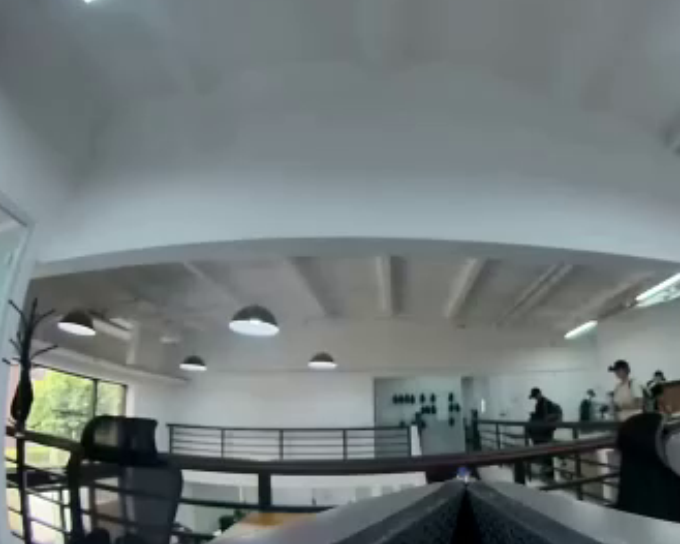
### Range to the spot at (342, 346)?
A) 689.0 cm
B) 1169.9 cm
A) 689.0 cm

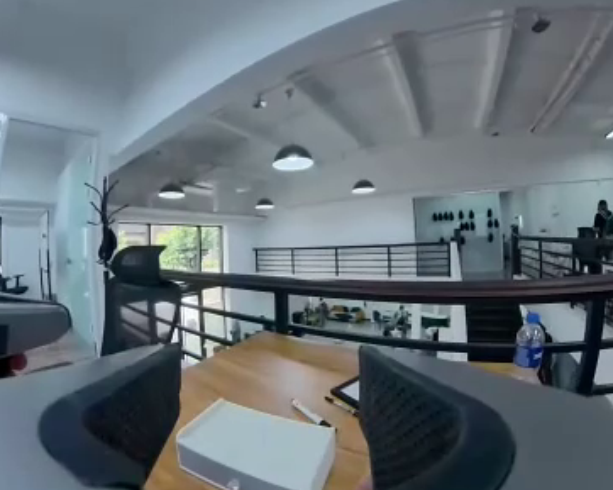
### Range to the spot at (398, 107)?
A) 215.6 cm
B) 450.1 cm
B) 450.1 cm

